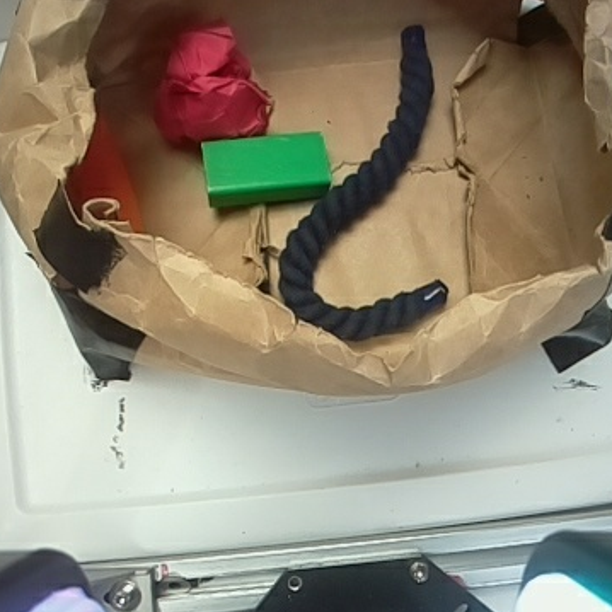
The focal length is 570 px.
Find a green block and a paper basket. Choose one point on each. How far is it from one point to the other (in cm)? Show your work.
Green block: at (265, 167), depth ≈ 27.4 cm
Paper basket: at (285, 336), depth ≈ 16.1 cm
Offset in the image plane ≈ 9.4 cm
Depth offset = 27.4 − 16.1 = 11.3 cm
Total distance = √(offset in the image plane² + depth offset²) = √(9.4² + 11.3²) = 14.7 cm
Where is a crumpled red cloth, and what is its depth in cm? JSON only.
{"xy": [208, 79], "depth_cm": 25.2}
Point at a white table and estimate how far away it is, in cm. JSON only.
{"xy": [334, 449], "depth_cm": 28.6}
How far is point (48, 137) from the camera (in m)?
0.192
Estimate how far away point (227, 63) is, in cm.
26.5
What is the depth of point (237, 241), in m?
0.288
